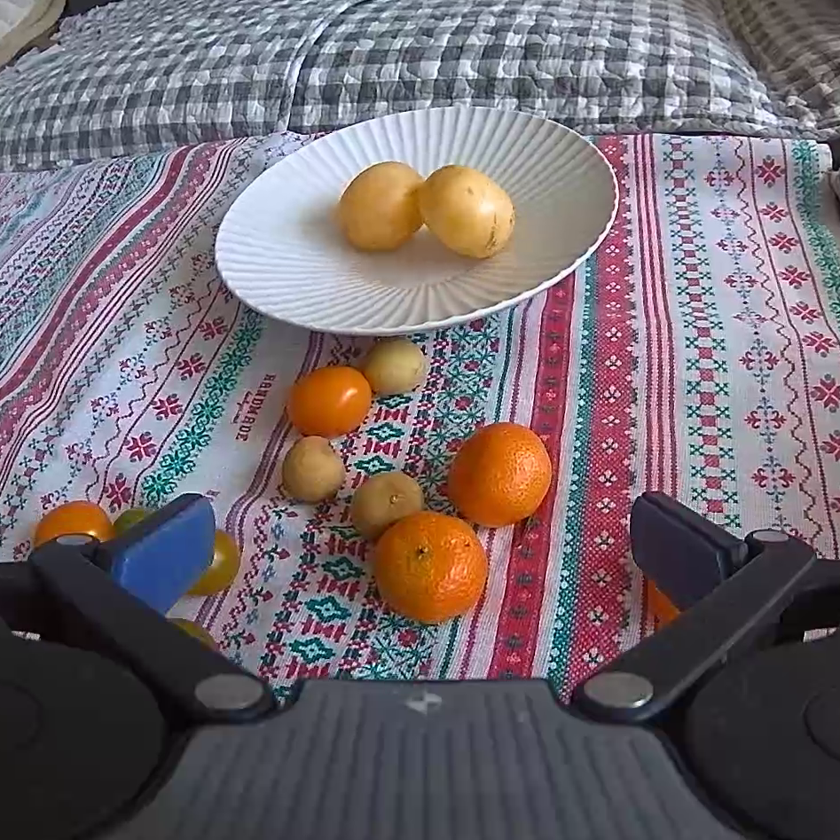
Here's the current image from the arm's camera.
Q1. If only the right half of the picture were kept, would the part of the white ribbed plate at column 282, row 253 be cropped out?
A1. Yes

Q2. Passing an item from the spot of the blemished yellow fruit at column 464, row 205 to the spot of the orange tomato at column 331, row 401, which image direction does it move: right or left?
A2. Left

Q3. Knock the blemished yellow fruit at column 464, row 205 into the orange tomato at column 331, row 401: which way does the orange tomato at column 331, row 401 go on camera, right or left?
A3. Left

